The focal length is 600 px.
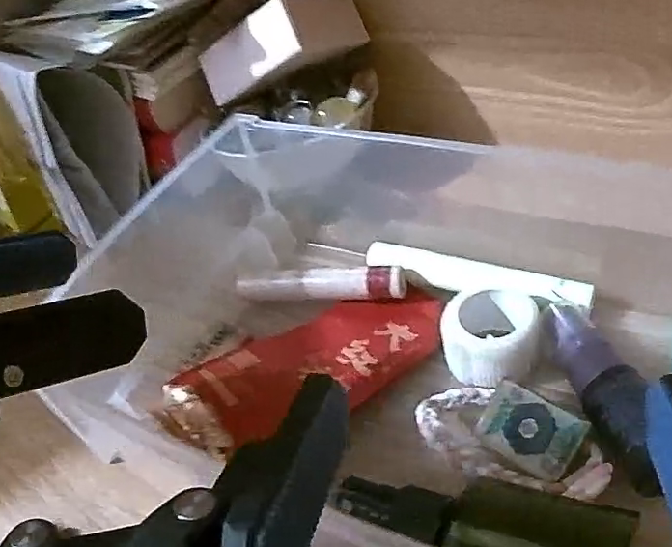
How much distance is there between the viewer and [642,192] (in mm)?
201

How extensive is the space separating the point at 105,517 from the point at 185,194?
5.82 inches

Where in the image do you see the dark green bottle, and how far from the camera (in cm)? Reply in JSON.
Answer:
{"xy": [533, 532], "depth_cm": 14.9}

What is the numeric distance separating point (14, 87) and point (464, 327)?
28.9 centimetres

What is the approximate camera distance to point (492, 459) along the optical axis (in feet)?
0.636

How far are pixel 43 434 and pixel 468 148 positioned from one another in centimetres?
25.0

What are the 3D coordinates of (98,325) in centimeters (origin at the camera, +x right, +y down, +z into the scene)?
(-5.9, 1.3, 13.9)

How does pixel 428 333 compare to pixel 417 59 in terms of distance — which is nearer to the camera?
pixel 428 333

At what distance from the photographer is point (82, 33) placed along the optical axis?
0.296 m

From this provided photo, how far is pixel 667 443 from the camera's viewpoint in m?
0.093

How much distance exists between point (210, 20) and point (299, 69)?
5.8 cm

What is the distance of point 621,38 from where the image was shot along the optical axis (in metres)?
0.262

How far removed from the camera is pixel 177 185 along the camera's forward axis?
0.865 ft

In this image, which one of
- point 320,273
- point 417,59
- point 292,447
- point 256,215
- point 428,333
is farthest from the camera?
point 417,59

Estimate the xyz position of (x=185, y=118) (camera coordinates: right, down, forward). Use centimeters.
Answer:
(-9.5, -9.2, 35.1)

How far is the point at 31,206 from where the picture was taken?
389 millimetres

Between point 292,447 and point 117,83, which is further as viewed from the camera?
point 117,83

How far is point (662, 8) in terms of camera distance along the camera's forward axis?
238mm
